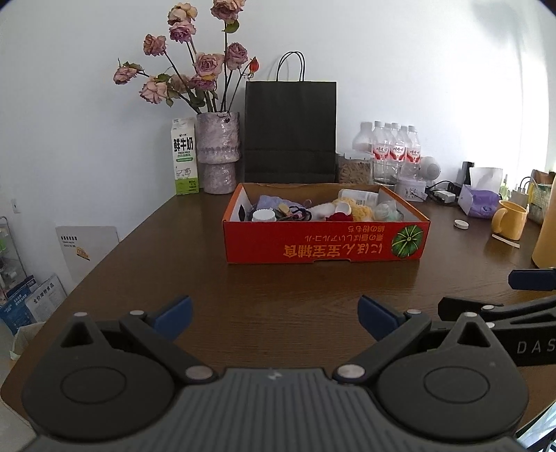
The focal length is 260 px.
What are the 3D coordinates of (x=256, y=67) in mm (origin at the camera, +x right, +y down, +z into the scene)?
(-44, -385, 516)

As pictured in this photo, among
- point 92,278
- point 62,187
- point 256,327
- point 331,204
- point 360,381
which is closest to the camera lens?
point 360,381

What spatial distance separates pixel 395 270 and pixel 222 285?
0.262m

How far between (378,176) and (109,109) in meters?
0.965

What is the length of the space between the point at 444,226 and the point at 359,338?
43.6 centimetres

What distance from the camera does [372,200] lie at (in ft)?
1.656

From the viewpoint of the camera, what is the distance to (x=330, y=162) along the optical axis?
69.4cm

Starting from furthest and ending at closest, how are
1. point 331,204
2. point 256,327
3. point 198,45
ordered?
point 198,45, point 331,204, point 256,327

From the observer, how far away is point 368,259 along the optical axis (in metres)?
0.392

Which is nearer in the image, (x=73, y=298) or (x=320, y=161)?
(x=73, y=298)

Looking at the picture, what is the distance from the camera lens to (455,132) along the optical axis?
72.7cm

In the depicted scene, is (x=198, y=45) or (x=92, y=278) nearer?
(x=92, y=278)

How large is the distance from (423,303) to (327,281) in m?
0.140

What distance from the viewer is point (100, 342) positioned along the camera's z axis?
64mm

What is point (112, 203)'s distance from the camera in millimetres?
889

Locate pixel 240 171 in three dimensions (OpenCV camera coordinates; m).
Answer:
(-0.105, -0.186, 0.771)

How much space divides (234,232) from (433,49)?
916 millimetres

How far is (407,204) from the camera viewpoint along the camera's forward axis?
17.40 inches

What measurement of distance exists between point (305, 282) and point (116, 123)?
34.69 inches

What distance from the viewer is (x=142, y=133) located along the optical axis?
77.7cm

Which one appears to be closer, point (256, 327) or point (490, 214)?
point (256, 327)

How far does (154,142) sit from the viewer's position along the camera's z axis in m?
0.792

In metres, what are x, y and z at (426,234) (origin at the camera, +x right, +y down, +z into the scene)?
(0.249, 0.003, 0.375)
